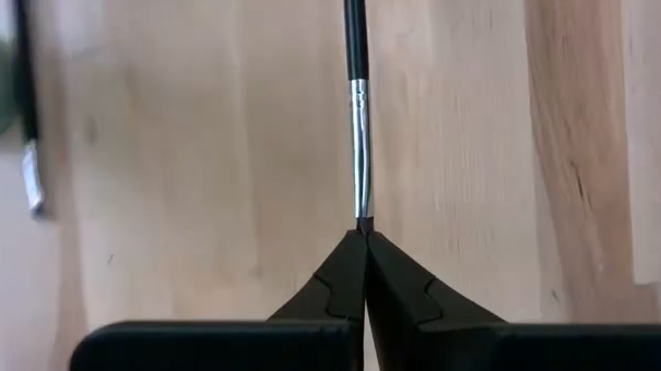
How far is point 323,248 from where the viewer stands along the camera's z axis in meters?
0.167

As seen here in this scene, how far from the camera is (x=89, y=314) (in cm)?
17.3

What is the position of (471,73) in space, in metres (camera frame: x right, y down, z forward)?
(0.065, -0.052, 0.164)

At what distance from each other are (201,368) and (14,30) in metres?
0.215

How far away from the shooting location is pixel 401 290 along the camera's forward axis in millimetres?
69

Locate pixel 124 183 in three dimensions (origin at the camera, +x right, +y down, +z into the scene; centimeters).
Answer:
(-9.9, -0.1, 17.1)

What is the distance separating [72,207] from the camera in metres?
0.172

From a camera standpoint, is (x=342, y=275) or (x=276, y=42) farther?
(x=276, y=42)

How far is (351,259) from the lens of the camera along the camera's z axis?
0.275 ft

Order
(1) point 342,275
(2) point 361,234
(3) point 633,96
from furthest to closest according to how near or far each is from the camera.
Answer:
1. (3) point 633,96
2. (2) point 361,234
3. (1) point 342,275

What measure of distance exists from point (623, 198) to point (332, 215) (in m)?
0.137

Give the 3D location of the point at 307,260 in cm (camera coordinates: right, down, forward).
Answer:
(-1.1, 3.6, 16.8)

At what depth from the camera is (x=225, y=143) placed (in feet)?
0.553

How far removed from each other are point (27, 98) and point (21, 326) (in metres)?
0.112

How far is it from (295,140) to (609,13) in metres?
0.156

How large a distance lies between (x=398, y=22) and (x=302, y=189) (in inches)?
3.53

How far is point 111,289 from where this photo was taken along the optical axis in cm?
17.2

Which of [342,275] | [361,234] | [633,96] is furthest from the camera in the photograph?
[633,96]

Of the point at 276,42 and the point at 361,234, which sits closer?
the point at 361,234

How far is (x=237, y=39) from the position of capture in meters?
0.168

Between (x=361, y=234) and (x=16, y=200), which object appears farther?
(x=16, y=200)

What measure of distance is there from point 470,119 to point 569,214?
0.065 metres

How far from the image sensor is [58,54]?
0.171m
